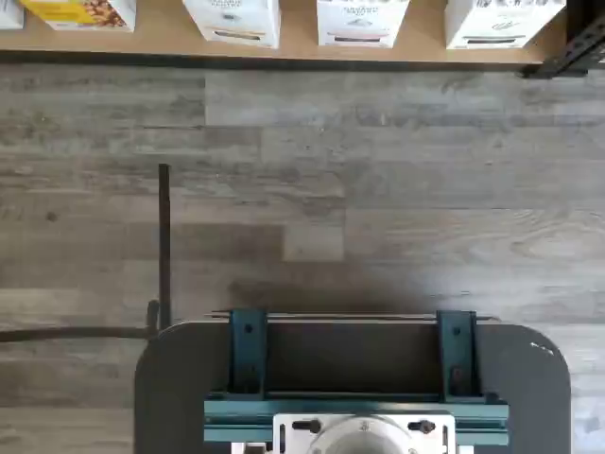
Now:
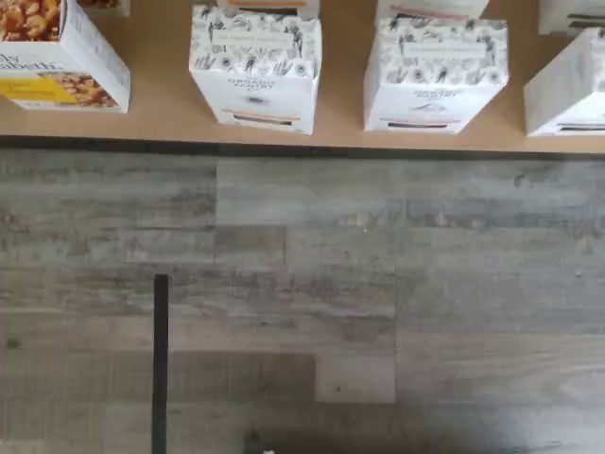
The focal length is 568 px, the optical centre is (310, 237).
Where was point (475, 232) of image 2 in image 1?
[409, 130]
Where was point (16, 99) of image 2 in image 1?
[49, 21]
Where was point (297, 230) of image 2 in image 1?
[269, 129]
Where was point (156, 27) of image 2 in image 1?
out of view
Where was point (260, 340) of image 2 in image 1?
[240, 215]
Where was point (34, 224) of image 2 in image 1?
[64, 124]
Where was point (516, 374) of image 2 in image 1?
[437, 239]
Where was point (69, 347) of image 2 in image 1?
[94, 219]
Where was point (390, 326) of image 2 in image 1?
[341, 204]
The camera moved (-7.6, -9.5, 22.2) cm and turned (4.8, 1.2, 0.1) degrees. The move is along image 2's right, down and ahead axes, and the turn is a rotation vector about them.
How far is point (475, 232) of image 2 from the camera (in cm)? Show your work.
In image 1: (409, 130)
Lens distortion: small
With the camera's turn undone = (409, 130) rotated by (-4.8, -1.2, -0.1) degrees = (396, 179)
Shift in x = 396 - 475 = -79 px
Pixels from centre = 396 - 310 = 86 px
Depth = (focal length · move right - pixels from centre · move ahead) / shift = (568 · (-7.6) - 86 · 22.2) / (-79) = (-4316.8 - 1909.2) / (-79) = -6226 / (-79) = 78.8 cm
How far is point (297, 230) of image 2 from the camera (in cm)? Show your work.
In image 1: (269, 129)
Lens distortion: small
With the camera's turn undone = (269, 129) rotated by (-4.8, -1.2, -0.1) degrees = (257, 178)
Shift in y = 178 - 230 = -52 px
Pixels from centre = 178 - 237 = -59 px
Depth = (focal length · move down - pixels from centre · move ahead) / shift = (568 · (-9.5) - (-59) · 22.2) / (-52) = (-5396 - (-1309.8)) / (-52) = -4086.2 / (-52) = 78.6 cm
